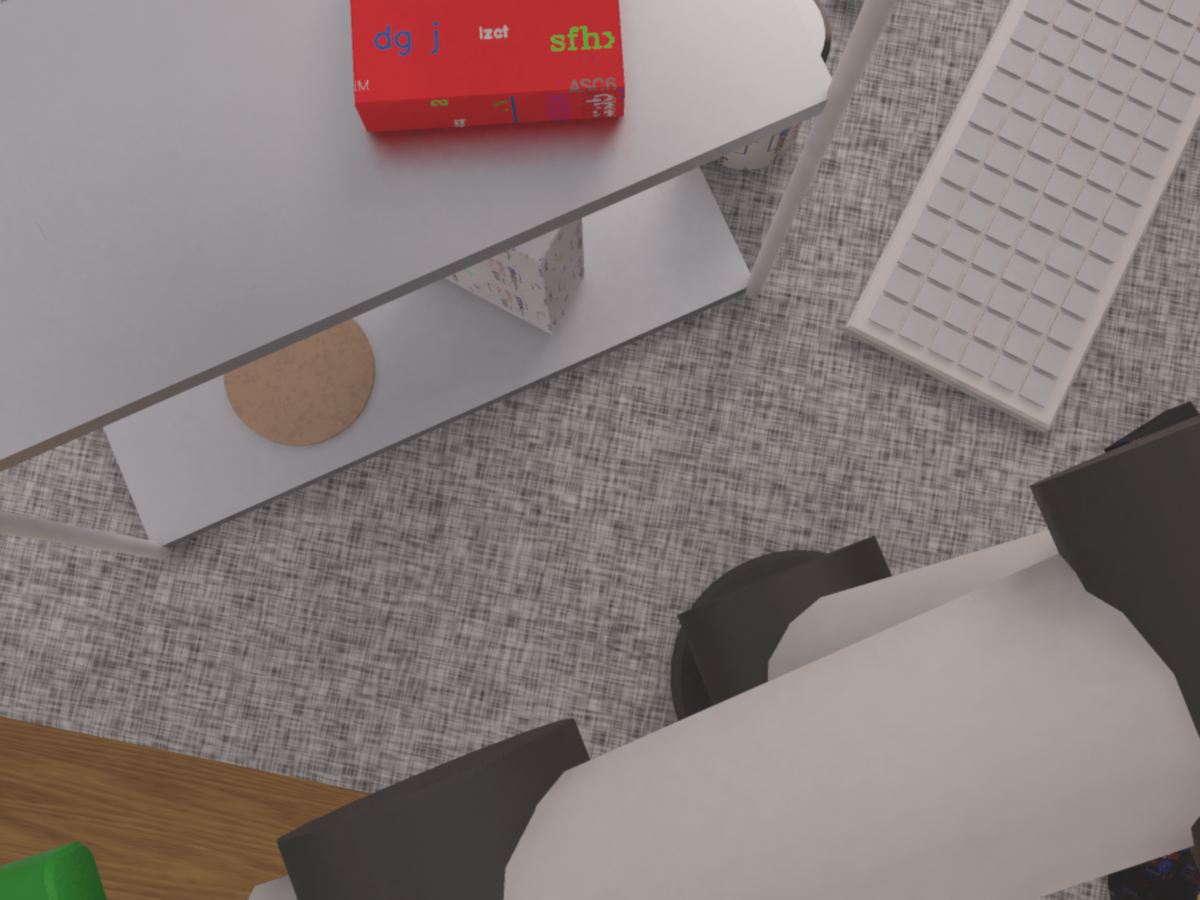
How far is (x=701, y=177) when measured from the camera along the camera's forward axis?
0.816 meters

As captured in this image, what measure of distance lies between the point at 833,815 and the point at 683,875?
0.160ft

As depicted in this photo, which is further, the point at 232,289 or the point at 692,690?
the point at 692,690

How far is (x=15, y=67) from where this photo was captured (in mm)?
524

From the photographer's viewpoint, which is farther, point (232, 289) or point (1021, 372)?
point (1021, 372)

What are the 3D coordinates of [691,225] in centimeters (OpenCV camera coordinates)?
(5.3, -13.0, 81.3)

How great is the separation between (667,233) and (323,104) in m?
0.323

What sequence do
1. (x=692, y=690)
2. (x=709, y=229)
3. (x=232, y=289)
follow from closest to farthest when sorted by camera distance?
(x=232, y=289)
(x=692, y=690)
(x=709, y=229)

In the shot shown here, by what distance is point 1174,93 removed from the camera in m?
0.820

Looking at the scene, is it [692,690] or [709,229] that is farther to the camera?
[709,229]

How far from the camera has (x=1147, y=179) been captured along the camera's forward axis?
0.814m

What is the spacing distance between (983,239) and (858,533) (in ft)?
0.605

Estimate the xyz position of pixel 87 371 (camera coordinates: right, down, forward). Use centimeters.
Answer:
(-18.6, -2.9, 50.9)

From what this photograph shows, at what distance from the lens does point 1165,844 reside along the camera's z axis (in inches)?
13.98

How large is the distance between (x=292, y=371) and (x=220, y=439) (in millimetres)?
56

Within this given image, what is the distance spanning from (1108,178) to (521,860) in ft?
1.894

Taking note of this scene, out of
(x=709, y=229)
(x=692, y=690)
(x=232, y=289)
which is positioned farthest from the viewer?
(x=709, y=229)

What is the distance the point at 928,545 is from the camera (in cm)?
80.4

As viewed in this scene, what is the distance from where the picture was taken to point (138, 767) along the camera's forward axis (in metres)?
1.458

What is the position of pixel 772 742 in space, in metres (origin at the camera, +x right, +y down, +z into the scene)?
(0.048, 0.081, 0.390)

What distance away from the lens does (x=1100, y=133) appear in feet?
2.682

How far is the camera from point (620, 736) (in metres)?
0.790

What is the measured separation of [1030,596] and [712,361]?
462mm
